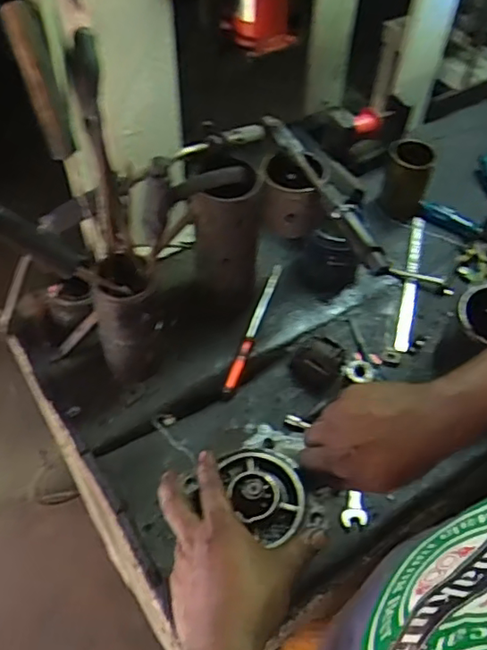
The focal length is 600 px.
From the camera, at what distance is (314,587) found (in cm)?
70.8

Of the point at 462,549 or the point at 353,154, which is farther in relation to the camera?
the point at 353,154

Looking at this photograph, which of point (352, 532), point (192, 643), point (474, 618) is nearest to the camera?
point (474, 618)

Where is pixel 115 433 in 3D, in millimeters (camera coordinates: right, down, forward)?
(-169, 143, 795)

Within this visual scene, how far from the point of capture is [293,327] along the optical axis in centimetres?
90.1

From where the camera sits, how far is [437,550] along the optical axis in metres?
0.398

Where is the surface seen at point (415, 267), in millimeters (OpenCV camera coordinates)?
(282, -94, 970)

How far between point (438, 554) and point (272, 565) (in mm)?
142

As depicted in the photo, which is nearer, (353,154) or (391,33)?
(353,154)

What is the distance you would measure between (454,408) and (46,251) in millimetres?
431

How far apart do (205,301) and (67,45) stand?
1.386 ft

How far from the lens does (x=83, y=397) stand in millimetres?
812

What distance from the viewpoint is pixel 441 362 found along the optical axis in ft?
2.905

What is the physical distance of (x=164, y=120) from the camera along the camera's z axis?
1031 mm

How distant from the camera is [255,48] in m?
1.122

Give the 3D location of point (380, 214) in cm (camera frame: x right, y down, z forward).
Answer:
(24.0, -19.4, 104.2)

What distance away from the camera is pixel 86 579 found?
1457 mm

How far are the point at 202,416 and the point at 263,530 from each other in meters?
0.303

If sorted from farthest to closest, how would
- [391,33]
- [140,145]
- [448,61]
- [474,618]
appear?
[391,33]
[448,61]
[140,145]
[474,618]

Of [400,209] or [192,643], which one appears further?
[400,209]

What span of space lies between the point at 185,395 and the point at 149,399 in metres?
0.050

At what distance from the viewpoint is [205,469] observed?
0.546 metres

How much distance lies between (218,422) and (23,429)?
1067 mm
